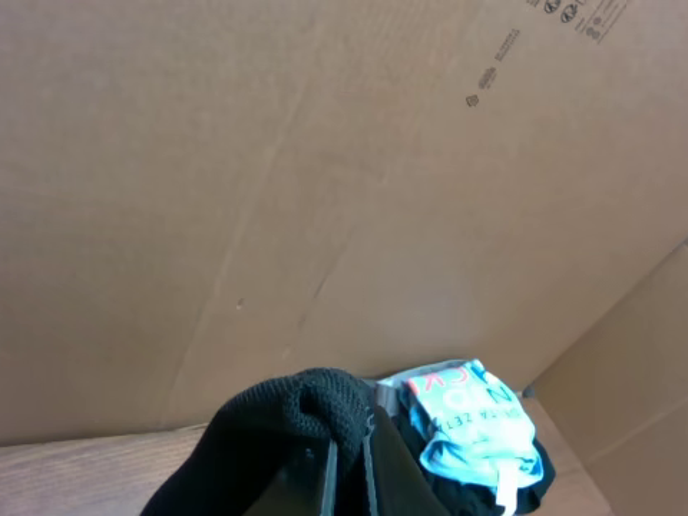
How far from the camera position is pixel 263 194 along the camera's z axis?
17.04 inches

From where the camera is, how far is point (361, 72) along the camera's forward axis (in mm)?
382

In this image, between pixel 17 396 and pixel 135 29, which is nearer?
pixel 135 29

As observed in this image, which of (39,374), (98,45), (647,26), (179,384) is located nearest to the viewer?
(98,45)

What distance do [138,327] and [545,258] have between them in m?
0.573

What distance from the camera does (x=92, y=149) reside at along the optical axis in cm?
34.5

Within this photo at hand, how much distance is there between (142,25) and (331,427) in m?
0.311

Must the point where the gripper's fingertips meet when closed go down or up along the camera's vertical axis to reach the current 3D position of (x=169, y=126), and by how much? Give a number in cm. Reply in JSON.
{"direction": "up", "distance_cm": 13.3}

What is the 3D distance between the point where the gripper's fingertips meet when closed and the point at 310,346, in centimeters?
56.9

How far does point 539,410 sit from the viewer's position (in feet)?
3.471

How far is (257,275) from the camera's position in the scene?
510 millimetres

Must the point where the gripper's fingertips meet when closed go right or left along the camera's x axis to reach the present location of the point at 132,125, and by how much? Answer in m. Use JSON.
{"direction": "left", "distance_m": 0.156}

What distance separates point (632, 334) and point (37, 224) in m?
0.979

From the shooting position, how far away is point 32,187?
0.350 metres

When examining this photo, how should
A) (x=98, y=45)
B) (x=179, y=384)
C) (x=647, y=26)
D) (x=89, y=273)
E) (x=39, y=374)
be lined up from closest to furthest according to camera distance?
(x=98, y=45) → (x=89, y=273) → (x=647, y=26) → (x=39, y=374) → (x=179, y=384)

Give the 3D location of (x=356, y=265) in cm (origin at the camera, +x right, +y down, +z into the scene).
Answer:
(1.5, 1.0, 56.1)

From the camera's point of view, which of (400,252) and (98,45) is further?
(400,252)

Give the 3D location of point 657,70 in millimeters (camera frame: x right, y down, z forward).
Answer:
(346, -207, 502)

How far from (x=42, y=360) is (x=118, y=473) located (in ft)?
0.628

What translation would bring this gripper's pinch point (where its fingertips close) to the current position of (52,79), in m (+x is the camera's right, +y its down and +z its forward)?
(-0.190, -0.150, 0.209)

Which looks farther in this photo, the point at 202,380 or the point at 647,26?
the point at 202,380

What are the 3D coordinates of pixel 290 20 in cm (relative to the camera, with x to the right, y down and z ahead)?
(-3.8, -16.9, 33.2)

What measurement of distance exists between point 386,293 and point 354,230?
0.144 meters

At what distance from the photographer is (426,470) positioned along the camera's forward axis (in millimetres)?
649

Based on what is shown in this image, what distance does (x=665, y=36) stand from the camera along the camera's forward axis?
472 millimetres

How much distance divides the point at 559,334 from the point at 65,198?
2.965 feet

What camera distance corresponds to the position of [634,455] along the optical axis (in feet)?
2.900
